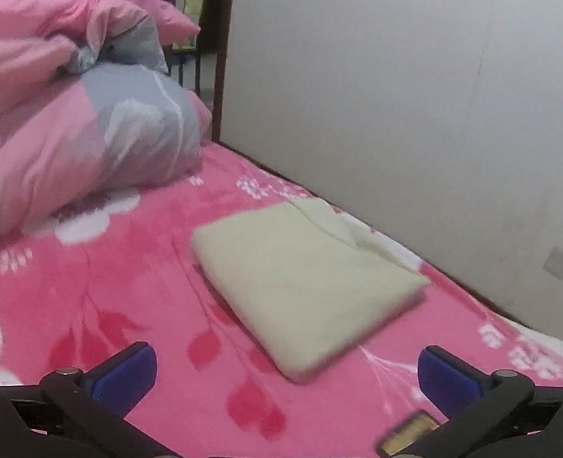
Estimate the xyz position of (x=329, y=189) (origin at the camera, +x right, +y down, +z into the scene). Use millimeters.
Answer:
(198, -165, 1670)

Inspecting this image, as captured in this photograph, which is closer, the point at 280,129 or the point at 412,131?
the point at 412,131

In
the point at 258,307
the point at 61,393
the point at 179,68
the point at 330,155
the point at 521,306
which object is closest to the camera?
the point at 61,393

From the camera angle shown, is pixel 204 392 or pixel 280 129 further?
pixel 280 129

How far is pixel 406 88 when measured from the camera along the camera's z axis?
4.145ft

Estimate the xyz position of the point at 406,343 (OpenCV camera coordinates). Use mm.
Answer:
(151, 137, 463)

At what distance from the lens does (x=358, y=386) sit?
0.407 meters

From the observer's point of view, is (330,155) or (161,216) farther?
(330,155)

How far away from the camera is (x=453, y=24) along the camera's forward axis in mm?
1062

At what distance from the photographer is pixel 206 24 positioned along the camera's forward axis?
2913mm

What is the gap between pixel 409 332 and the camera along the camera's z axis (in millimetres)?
480

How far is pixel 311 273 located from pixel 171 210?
11.39 inches

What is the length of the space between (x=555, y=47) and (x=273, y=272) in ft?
3.340

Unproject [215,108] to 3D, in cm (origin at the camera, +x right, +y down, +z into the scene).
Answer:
(-34.8, -63.8, 208.5)

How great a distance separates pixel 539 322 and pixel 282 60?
1422 millimetres

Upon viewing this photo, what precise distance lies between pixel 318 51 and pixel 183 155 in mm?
995

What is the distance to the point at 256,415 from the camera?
14.49 inches

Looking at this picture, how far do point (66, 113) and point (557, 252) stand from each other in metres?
1.286

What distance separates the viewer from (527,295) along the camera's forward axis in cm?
114.3

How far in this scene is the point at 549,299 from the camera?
108.5cm

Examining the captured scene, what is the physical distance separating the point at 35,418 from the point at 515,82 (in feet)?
4.122

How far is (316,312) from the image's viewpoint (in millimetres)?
441

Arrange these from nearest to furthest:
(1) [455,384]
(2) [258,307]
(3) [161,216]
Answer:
(1) [455,384]
(2) [258,307]
(3) [161,216]
